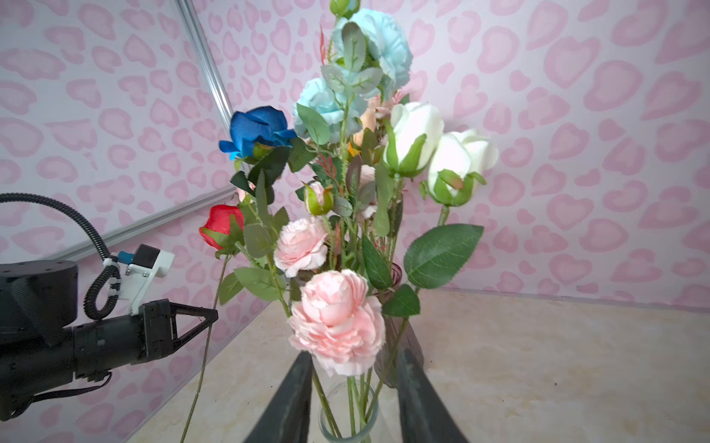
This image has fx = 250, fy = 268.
Question: If the red rose at pixel x=218, y=222 gets towed away from the middle of the image, which side goes first, left or right? Format: JSON
Answer: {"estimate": "left"}

Question: If only the gripper can be moved, which way, right or left, should it go in the camera image to line up with the red rose at pixel x=218, y=222? Format: JSON
Answer: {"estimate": "left"}

Question: If the dark blue flower at pixel x=260, y=125 tows the green stem at pixel x=442, y=217 behind it, which way is the pair heading in the image, right or left? Format: JSON
Answer: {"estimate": "left"}

Question: If I crop a thin strip at a time from the right side, which of the green stem at pixel x=442, y=217 or the dark blue flower at pixel x=260, y=125 stays in the picture longer? Format: JSON
Answer: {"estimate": "the dark blue flower"}

Question: Which side of the photo, bottom or top, should a crop start from so that the dark blue flower at pixel x=260, y=125 disappears before the green stem at pixel x=442, y=217? Format: JSON
Answer: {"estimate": "top"}

